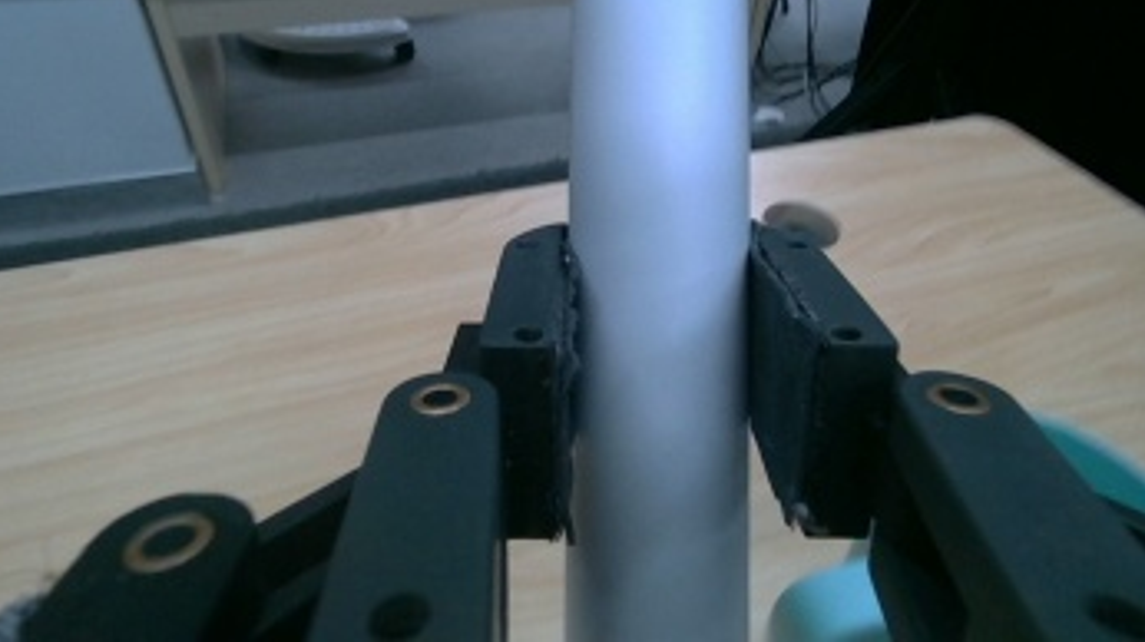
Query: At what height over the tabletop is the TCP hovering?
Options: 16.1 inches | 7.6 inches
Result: 7.6 inches
